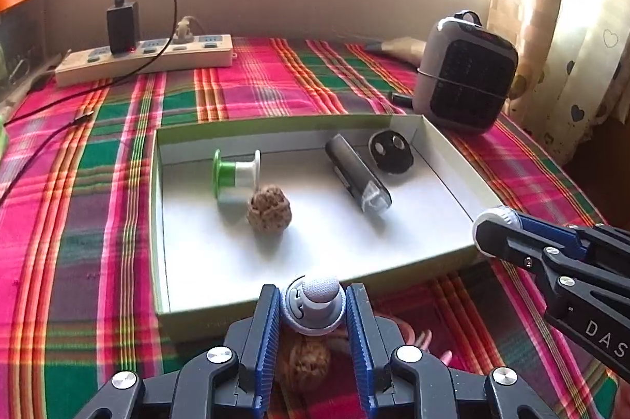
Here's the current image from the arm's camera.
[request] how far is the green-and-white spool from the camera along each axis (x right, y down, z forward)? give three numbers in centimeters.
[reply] (-5.1, -2.1, 20.2)
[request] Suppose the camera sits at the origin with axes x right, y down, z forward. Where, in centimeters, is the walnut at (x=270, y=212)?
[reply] (-2.4, 0.0, 18.3)
